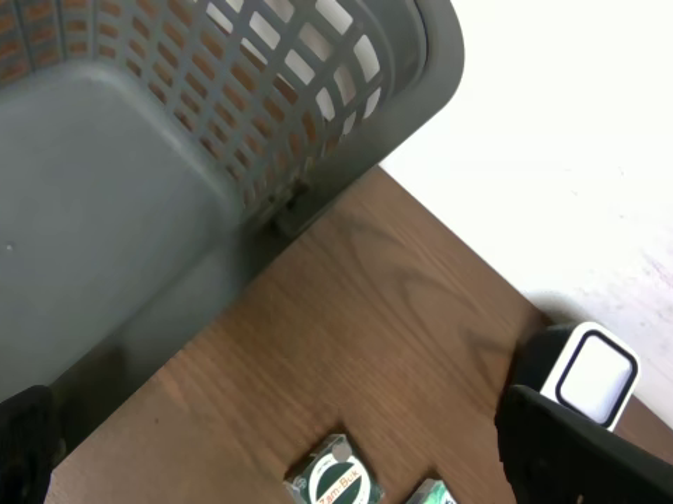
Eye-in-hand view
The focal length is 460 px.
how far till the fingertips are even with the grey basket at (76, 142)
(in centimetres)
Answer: about 31.9 cm
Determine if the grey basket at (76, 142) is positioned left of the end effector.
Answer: yes
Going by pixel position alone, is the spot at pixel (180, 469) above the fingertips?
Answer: no
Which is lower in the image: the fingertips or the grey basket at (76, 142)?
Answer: the fingertips
